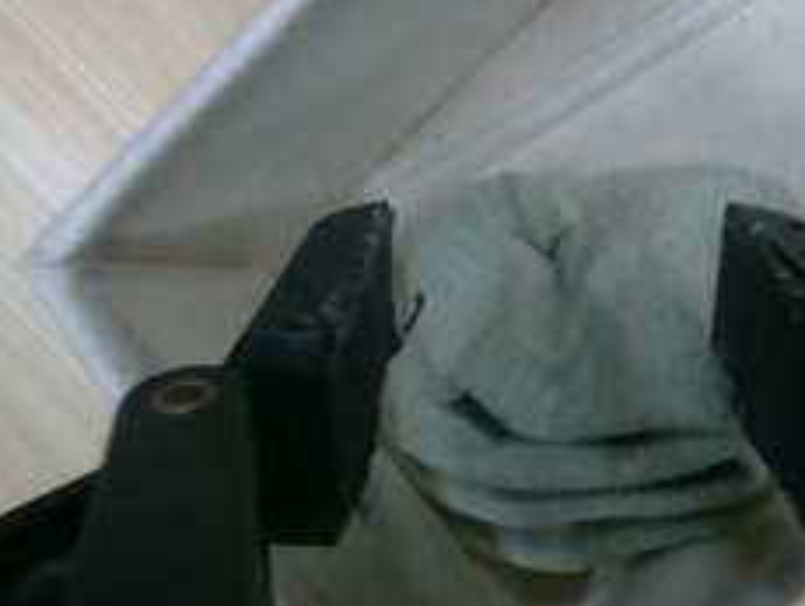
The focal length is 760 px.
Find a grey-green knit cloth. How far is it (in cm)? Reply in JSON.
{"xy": [565, 436], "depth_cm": 15.2}
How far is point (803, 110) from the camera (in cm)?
19.1
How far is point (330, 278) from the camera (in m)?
0.083
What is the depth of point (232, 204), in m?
0.134
